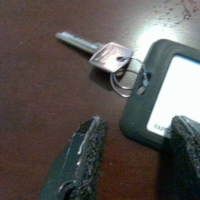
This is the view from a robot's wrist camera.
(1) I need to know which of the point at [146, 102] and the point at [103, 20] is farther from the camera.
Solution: the point at [103, 20]
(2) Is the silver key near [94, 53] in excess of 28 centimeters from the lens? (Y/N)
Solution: N
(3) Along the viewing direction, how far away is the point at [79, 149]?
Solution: 7.6 centimeters
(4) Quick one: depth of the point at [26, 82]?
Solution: 13.3 centimeters
